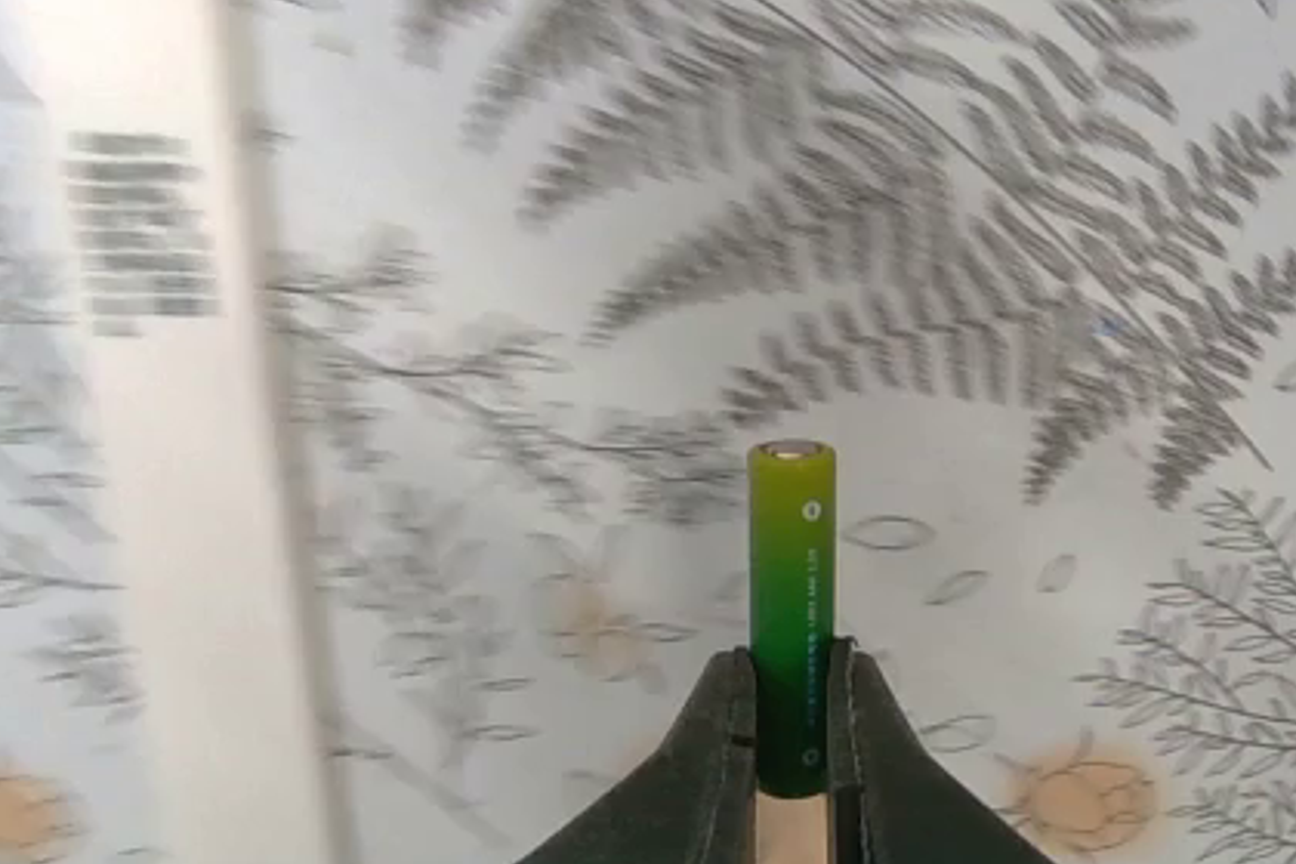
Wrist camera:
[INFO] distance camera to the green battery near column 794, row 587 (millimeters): 137
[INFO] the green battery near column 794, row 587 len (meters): 0.042
